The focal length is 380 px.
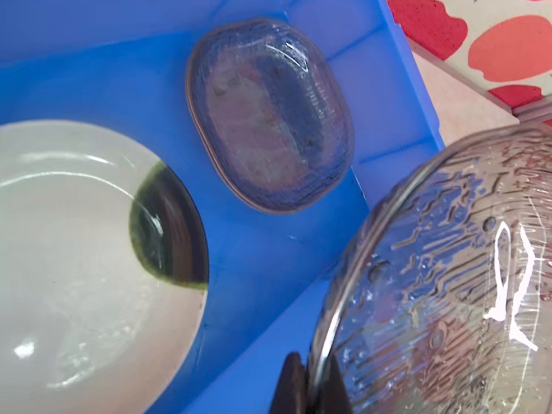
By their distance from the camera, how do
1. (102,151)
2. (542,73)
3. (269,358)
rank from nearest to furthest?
(102,151) < (269,358) < (542,73)

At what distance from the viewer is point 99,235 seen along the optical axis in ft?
0.740

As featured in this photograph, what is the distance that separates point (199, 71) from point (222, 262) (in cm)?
12.6

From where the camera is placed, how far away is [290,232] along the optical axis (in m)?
0.314

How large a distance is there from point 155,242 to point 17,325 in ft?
0.236

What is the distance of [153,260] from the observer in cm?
24.0

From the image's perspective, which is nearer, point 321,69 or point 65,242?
point 65,242

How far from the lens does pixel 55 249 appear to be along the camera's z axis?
0.698 feet

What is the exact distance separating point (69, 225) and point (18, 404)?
0.255 ft

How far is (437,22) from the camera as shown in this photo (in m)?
0.492

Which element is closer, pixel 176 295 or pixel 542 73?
pixel 176 295

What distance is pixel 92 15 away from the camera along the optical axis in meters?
0.206

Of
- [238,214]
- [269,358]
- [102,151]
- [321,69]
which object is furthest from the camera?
[321,69]

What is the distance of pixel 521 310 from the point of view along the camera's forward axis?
6.55 inches

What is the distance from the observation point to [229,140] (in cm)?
27.0

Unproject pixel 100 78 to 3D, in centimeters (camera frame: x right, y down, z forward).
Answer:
(-11.0, -7.7, 24.1)

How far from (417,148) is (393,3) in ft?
0.840

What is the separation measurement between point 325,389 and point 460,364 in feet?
0.325

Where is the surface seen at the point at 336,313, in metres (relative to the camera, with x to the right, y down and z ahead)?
(0.015, 0.023, 0.090)

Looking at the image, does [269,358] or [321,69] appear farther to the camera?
[321,69]

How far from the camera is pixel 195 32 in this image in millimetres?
284

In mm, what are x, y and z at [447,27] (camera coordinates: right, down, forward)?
(250, -244, 501)

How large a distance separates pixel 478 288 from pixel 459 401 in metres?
0.042
